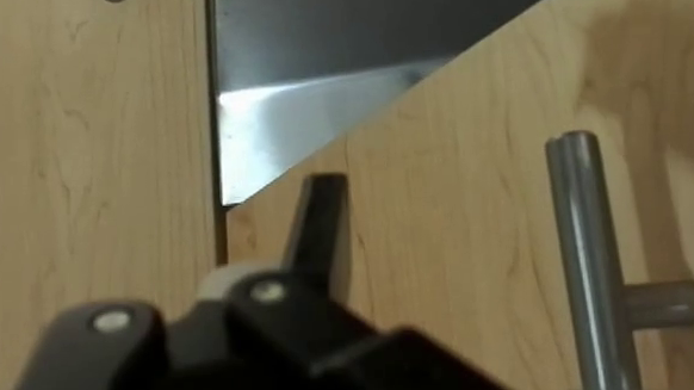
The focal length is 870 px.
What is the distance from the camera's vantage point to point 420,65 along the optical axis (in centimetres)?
48.4

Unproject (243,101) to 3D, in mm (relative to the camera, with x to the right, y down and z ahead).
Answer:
(-59, -54, 512)

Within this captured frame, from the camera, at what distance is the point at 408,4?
0.45m

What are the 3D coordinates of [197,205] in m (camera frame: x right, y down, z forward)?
(-0.084, 0.005, 0.510)

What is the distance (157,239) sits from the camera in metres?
0.51

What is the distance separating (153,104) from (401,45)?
0.16 meters

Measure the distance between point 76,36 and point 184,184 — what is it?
0.13m

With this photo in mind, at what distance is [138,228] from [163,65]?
0.10 meters

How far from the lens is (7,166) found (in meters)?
0.56

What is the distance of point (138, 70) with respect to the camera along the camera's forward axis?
544mm

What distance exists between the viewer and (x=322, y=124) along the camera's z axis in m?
0.50

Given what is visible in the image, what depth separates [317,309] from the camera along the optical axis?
11.4cm

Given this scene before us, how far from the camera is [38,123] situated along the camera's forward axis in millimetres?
562

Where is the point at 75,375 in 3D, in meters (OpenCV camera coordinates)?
(-0.030, 0.020, 0.102)

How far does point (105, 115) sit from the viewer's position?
1.792 ft

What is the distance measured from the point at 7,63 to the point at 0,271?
0.442ft
